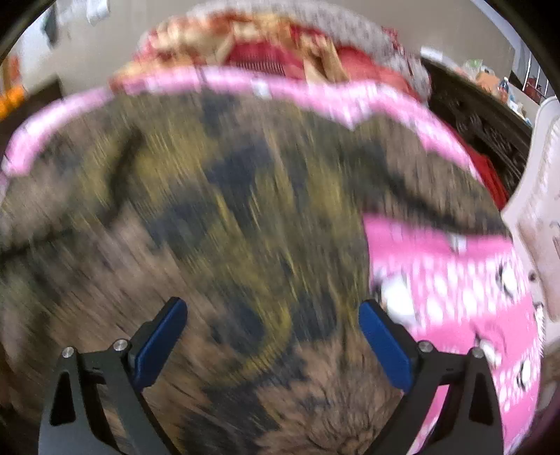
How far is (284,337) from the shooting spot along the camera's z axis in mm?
118

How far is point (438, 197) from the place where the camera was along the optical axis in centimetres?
16.6

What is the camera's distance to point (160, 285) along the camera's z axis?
0.126 meters

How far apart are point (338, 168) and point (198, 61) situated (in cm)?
59.3

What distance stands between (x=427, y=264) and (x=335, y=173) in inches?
4.75

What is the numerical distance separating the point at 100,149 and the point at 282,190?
223mm

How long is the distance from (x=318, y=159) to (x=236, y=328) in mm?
154

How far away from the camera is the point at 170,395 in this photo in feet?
0.295

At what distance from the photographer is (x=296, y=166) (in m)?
0.177

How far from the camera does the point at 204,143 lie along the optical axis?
183 mm

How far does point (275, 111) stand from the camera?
0.206 metres

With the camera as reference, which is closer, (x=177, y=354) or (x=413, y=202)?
(x=177, y=354)

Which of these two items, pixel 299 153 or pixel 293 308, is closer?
pixel 293 308

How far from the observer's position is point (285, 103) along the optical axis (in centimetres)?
21.9

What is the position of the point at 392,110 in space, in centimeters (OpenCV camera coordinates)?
(21.5, -22.8, 28.4)

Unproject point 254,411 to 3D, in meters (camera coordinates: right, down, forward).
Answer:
(-0.009, 0.097, 0.092)

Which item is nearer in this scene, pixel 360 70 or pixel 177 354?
pixel 177 354

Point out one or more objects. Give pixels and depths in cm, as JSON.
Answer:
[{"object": "bedsheet", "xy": [452, 291], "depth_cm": 14.6}]
